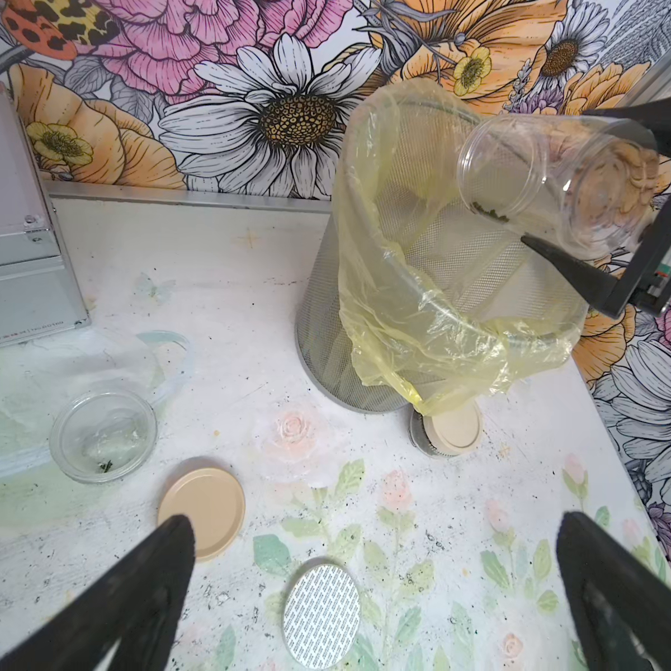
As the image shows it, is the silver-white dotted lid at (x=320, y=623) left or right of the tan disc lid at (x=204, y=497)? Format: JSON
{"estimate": "right"}
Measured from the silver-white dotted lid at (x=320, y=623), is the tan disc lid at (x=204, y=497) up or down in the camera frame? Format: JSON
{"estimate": "up"}
